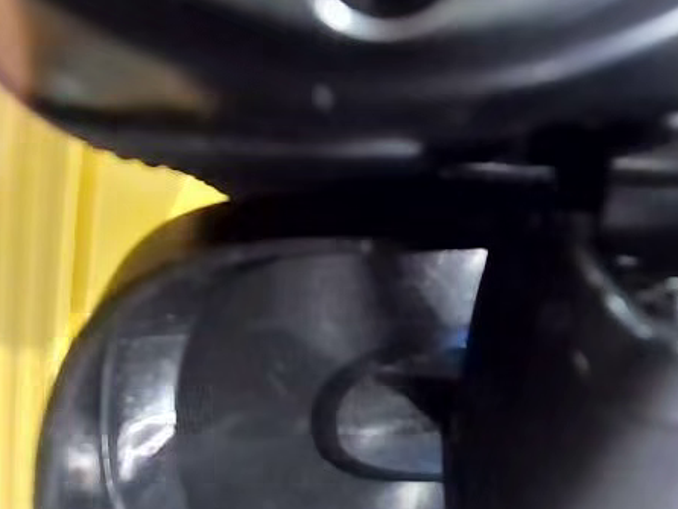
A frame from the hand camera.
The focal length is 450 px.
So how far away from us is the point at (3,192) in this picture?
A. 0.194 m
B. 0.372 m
A
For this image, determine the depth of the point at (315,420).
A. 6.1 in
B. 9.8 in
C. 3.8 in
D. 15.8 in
C
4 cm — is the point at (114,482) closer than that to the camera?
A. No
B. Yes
A
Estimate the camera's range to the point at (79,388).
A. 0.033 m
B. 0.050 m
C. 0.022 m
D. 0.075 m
D
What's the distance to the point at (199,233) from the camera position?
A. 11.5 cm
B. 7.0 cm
B
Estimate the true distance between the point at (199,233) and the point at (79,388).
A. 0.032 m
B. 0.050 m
A
